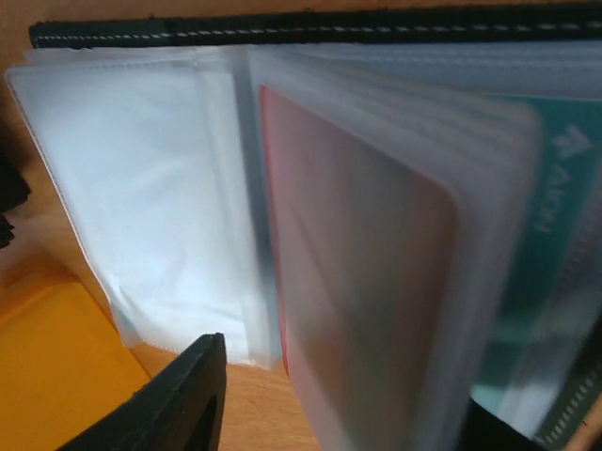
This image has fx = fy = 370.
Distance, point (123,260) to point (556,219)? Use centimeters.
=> 15.0 cm
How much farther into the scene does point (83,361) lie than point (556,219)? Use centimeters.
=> 11.0 cm
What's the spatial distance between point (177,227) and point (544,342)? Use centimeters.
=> 10.9 cm
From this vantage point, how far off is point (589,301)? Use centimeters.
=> 7.2 cm
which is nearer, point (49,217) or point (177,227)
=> point (177,227)
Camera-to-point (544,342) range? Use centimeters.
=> 8.1 cm
